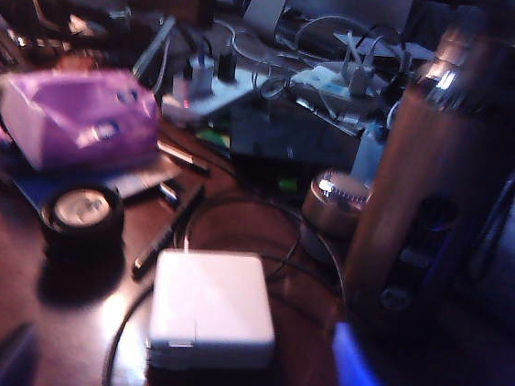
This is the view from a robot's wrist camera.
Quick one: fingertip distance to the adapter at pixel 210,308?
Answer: 7.4 inches
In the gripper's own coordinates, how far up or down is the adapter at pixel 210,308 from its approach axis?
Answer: down 5.6 inches
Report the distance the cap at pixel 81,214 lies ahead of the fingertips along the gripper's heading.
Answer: 7.8 inches
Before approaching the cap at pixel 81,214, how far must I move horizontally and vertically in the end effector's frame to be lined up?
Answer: left 4.4 inches, then down 5.0 inches
